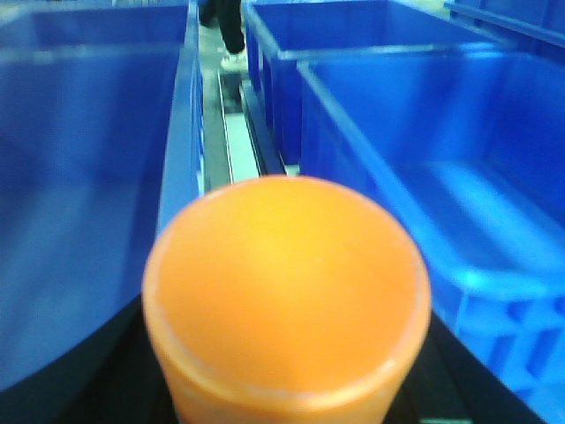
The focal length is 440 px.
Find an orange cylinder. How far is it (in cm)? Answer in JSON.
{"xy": [287, 283], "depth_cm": 7.4}
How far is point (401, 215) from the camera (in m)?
0.254
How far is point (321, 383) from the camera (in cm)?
6.3
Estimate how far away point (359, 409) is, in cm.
6.3
